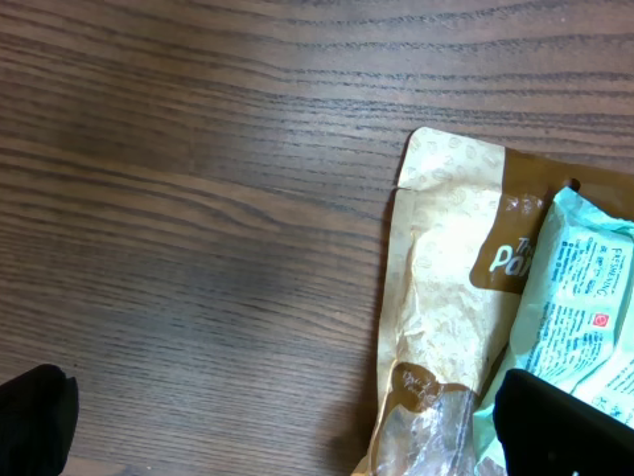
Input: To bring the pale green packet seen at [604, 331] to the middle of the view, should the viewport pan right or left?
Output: right
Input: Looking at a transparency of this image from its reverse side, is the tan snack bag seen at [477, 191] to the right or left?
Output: left
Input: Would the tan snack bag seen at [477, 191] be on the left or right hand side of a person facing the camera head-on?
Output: left
